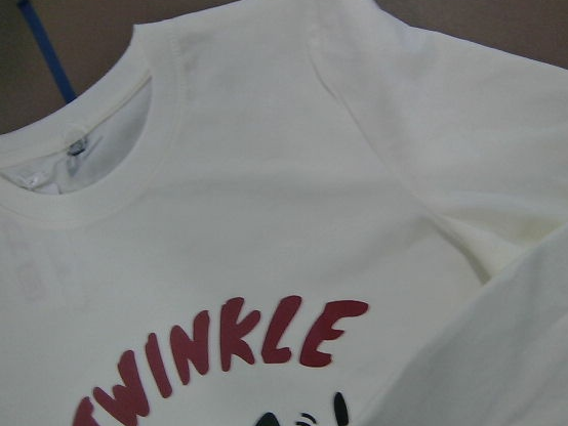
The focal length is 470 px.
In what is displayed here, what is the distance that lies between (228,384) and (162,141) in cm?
17.7

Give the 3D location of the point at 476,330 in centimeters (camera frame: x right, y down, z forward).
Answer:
(8.8, 5.4, 21.4)

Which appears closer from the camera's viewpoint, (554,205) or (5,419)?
(554,205)

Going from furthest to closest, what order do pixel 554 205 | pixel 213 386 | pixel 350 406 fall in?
1. pixel 213 386
2. pixel 350 406
3. pixel 554 205

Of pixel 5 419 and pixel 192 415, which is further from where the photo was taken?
pixel 5 419

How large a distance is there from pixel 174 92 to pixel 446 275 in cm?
22.2

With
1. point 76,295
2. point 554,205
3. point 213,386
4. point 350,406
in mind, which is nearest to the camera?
point 554,205

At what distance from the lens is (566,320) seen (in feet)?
0.80

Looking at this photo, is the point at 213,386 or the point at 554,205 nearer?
the point at 554,205

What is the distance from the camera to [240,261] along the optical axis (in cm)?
32.6

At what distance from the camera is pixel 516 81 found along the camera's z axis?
0.28 m

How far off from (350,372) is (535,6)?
251 mm

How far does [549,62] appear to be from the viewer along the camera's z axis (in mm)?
278

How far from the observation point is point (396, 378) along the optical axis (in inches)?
7.64

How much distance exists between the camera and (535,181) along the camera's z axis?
279 mm

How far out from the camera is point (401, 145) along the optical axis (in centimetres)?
29.9

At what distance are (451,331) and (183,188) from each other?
8.17 inches

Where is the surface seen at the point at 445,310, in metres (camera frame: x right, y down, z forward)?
(0.100, 0.061, 0.291)

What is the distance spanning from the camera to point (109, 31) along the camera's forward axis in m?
0.35

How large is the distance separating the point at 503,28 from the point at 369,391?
24.1cm

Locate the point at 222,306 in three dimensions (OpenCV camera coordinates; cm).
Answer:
(-4.2, 6.5, 32.9)

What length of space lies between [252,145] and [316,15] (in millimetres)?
95

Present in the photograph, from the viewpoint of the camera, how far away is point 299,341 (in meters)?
0.31
